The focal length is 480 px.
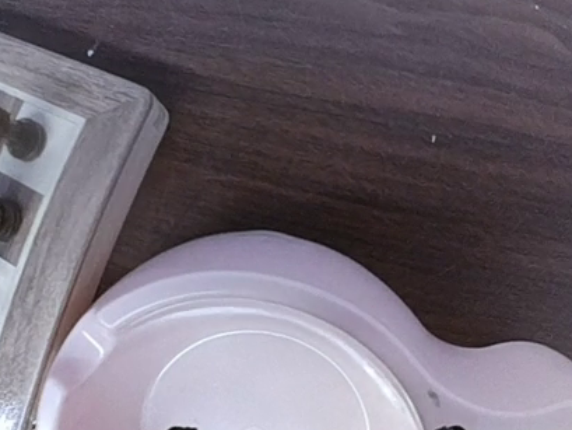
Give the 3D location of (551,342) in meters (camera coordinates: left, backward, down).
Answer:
(-0.111, -0.173, 0.055)

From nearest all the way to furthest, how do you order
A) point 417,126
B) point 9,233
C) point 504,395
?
point 504,395 < point 9,233 < point 417,126

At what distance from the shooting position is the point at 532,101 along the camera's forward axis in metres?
0.19

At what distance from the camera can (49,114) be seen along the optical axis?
6.77 inches

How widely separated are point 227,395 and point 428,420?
0.270 feet

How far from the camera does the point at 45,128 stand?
0.17 metres

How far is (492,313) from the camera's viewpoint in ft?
0.58

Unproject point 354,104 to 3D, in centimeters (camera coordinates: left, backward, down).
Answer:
(-2.8, -19.1, -4.5)

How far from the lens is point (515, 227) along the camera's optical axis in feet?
0.59

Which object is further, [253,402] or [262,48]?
[262,48]

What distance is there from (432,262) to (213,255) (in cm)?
8.8

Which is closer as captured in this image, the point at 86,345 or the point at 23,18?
the point at 86,345

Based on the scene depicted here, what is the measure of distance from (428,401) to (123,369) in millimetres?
104

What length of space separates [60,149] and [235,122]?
72 mm

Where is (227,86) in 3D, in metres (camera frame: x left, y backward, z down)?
(0.025, -0.195, -0.054)

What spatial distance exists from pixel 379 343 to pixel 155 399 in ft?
0.32

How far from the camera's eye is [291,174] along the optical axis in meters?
0.19

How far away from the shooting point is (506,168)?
184 mm

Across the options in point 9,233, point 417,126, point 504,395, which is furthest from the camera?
point 417,126

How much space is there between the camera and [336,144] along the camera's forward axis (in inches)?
7.43

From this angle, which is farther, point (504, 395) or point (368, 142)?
point (368, 142)

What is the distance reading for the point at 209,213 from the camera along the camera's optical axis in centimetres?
18.8

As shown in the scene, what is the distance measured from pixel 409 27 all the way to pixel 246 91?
0.254ft
